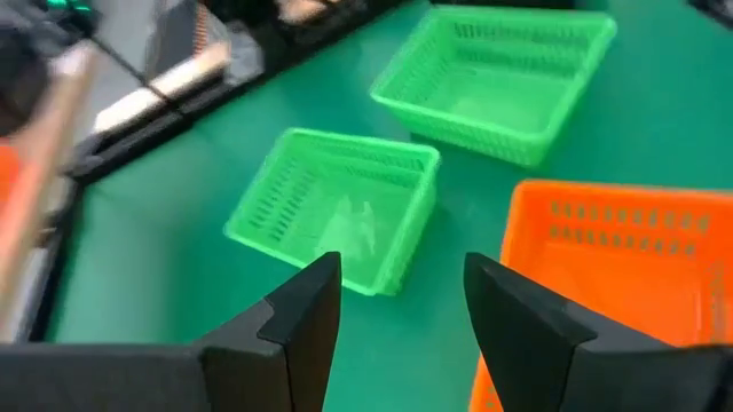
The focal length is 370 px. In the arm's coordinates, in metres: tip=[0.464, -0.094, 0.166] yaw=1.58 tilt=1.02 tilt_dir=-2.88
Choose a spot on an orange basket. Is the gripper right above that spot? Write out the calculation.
Orange basket: at (622, 246)
Going straight down, the gripper lands at: (484, 381)
Offset right in the image ≈ 0.099 m
Offset up in the image ≈ 0.067 m
Image right, in the arm's axes = (cos(yaw), sin(yaw)) = (cos(1.58), sin(1.58)) = (-0.009, 1.000)
Image up, in the arm's axes = (-sin(yaw), cos(yaw)) = (-1.000, -0.009)
Move = offset right × image right + offset up × image up = 0.099 × (-0.009, 1.000) + 0.067 × (-1.000, -0.009) = (-0.068, 0.098) m
Goal = tip + move = (0.464, -0.094) + (-0.068, 0.098) = (0.396, 0.004) m
Distance to move = √((-0.068)² + 0.098²) = 0.119 m
Lined up (within 0.02 m)? 0.119 ≥ 0.02, so no
